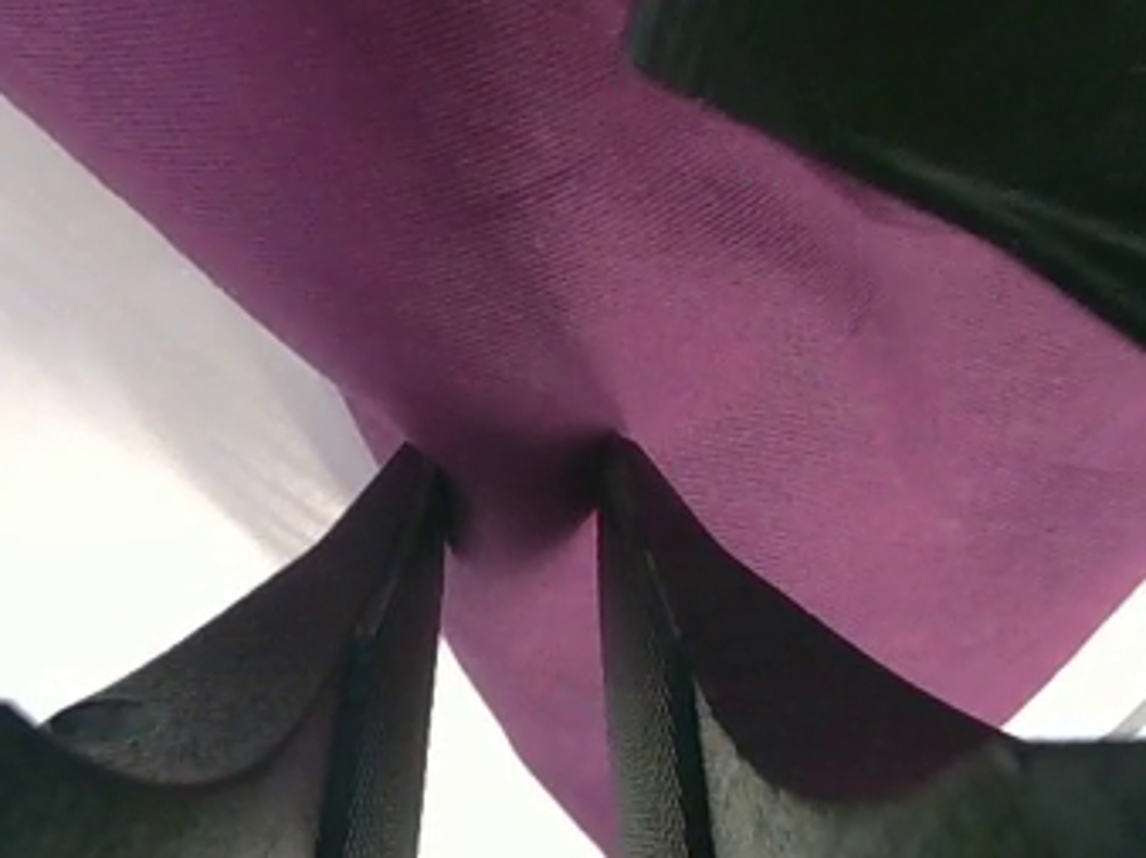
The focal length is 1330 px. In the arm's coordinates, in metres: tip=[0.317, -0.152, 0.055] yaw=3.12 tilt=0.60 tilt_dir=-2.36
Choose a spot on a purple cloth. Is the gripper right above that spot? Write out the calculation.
Purple cloth: at (408, 18)
Where the gripper would land: (521, 479)
Offset right in the picture ~ -0.010 m
Offset up in the picture ~ 0.053 m
Picture right, in the arm's axes = (cos(yaw), sin(yaw)) = (cos(3.12), sin(3.12)) = (-1.000, 0.022)
Picture up, in the arm's axes = (-sin(yaw), cos(yaw)) = (-0.022, -1.000)
Move = offset right * picture right + offset up * picture up = -0.010 * (-1.000, 0.022) + 0.053 * (-0.022, -1.000) = (0.009, -0.053) m
Goal = tip + move = (0.317, -0.152) + (0.009, -0.053) = (0.326, -0.205) m
Distance to move = sqrt(0.009**2 + (-0.053)**2) = 0.054 m
Lined up (within 0.02 m)? 0.054 >= 0.02, so no
